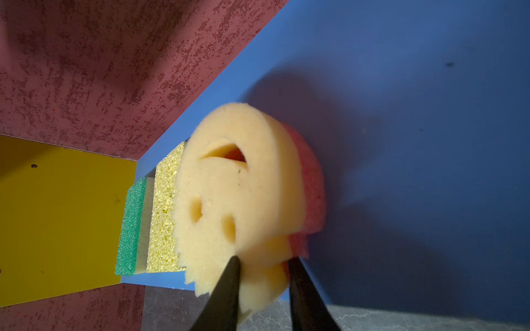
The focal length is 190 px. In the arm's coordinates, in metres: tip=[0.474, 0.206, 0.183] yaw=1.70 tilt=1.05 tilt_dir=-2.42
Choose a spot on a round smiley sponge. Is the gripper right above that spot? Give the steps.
Round smiley sponge: pixel (251, 199)
Spot straight below the gripper: (285, 261)
Error right in the image ≈ 0.012 m (measured in the arm's xy plane; from this camera angle, the point appears left of the landing spot)
Error up in the image ≈ 0.030 m
Image right, in the arm's axes = (cos(yaw), sin(yaw)) = (cos(1.70), sin(1.70)) = (-0.129, 0.992)
Image up, in the arm's axes = (-sin(yaw), cos(yaw)) = (-0.992, -0.129)
Move = error right × image right + error up × image up = 0.012 × (-0.129, 0.992) + 0.030 × (-0.992, -0.129) = (-0.031, 0.008) m
Goal = tip + move = (0.474, 0.206) + (-0.031, 0.008) = (0.443, 0.214) m
Distance to move = √((-0.031)² + 0.008²) = 0.032 m
Lined up (within 0.02 m)? 0.032 ≥ 0.02, so no
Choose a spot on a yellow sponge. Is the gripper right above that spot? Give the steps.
Yellow sponge: pixel (163, 259)
Spot straight below the gripper: (285, 261)
Error right in the image ≈ -0.135 m
Error up in the image ≈ -0.008 m
Image right, in the arm's axes = (cos(yaw), sin(yaw)) = (cos(1.70), sin(1.70)) = (-0.129, 0.992)
Image up, in the arm's axes = (-sin(yaw), cos(yaw)) = (-0.992, -0.129)
Move = error right × image right + error up × image up = -0.135 × (-0.129, 0.992) + (-0.008) × (-0.992, -0.129) = (0.025, -0.133) m
Goal = tip + move = (0.474, 0.206) + (0.025, -0.133) = (0.499, 0.073) m
Distance to move = √(0.025² + (-0.133)²) = 0.135 m
Lined up (within 0.02 m)? 0.135 ≥ 0.02, so no
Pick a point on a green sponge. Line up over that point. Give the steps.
Green sponge: pixel (131, 260)
Spot straight below the gripper: (285, 261)
Error right in the image ≈ -0.215 m
Error up in the image ≈ -0.014 m
Image right, in the arm's axes = (cos(yaw), sin(yaw)) = (cos(1.70), sin(1.70)) = (-0.129, 0.992)
Image up, in the arm's axes = (-sin(yaw), cos(yaw)) = (-0.992, -0.129)
Move = error right × image right + error up × image up = -0.215 × (-0.129, 0.992) + (-0.014) × (-0.992, -0.129) = (0.042, -0.211) m
Goal = tip + move = (0.474, 0.206) + (0.042, -0.211) = (0.516, -0.005) m
Distance to move = √(0.042² + (-0.211)²) = 0.215 m
Lined up before moving (within 0.02 m)? 0.215 ≥ 0.02, so no
